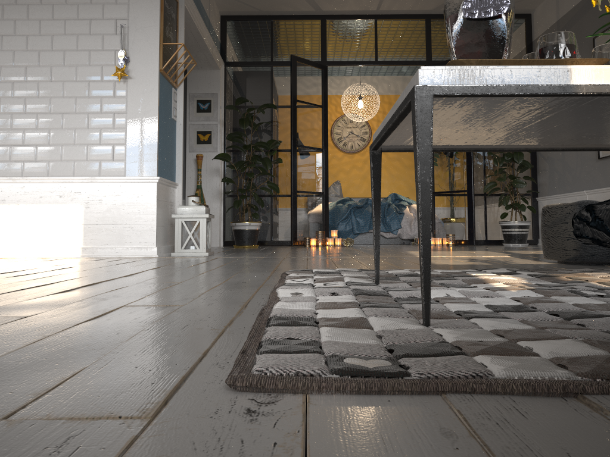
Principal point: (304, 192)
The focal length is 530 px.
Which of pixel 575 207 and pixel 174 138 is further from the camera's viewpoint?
pixel 174 138

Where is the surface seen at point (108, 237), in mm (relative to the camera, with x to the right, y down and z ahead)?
(-1453, 329, 3888)

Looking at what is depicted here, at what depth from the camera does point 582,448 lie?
467 mm

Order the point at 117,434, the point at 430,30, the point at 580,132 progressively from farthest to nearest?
the point at 430,30, the point at 580,132, the point at 117,434

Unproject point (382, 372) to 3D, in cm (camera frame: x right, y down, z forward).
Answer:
(10, 22, 65)

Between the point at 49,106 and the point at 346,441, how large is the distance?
4062 millimetres

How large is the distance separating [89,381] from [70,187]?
11.7 feet

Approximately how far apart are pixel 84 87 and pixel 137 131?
1.71 feet

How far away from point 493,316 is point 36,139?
3.76 meters

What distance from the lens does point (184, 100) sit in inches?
271

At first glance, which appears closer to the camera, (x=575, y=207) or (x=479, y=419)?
(x=479, y=419)

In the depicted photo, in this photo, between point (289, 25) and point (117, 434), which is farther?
point (289, 25)

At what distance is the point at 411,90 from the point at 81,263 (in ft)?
8.81

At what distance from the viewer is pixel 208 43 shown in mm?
5832

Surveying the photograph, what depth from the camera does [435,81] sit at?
3.31 ft

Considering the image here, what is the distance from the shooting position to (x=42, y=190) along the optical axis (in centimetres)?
392

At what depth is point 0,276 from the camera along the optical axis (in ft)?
7.45

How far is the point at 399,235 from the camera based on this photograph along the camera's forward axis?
23.2 ft

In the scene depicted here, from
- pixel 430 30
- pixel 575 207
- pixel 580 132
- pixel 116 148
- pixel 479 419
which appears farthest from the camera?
pixel 430 30

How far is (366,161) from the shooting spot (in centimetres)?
940

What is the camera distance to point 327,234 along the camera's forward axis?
6.63 m

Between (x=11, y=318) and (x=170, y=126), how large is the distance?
328 cm

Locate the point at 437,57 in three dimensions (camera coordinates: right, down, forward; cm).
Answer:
(172, -175, 682)
